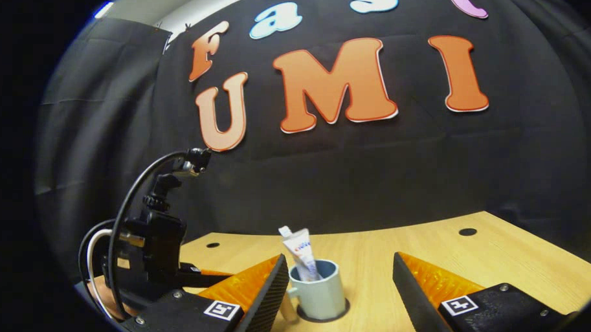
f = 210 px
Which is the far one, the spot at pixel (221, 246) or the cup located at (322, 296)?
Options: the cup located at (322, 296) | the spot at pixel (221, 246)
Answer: the spot at pixel (221, 246)
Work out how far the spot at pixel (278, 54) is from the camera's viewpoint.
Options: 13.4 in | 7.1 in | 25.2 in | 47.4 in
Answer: 25.2 in
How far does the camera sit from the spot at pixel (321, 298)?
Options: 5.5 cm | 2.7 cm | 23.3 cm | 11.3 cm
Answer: 23.3 cm
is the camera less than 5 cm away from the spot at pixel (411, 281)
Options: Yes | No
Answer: No
